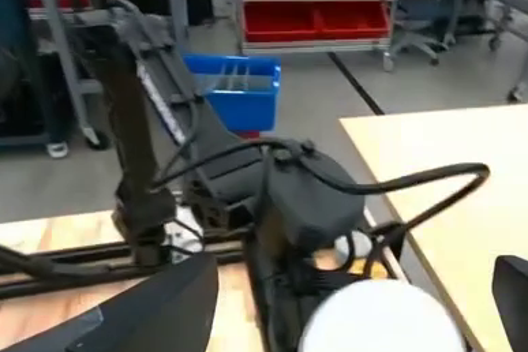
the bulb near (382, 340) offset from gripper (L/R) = Right: 1.3 cm.
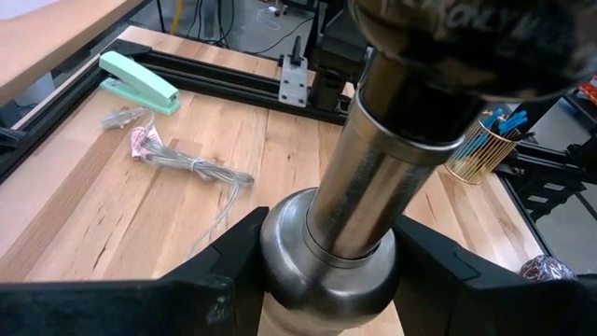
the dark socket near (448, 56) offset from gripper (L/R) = Right: 1.0 cm.
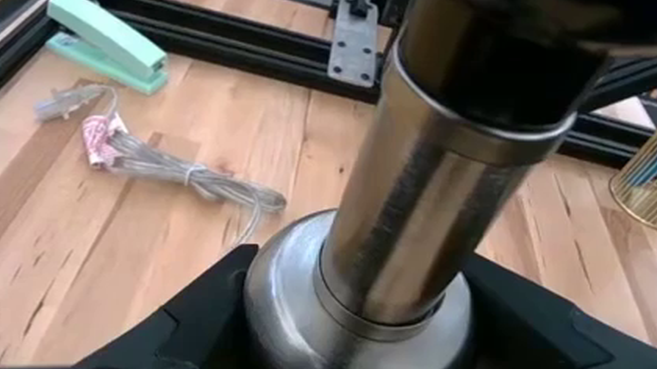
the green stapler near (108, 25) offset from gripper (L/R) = Left: 17.8 cm.
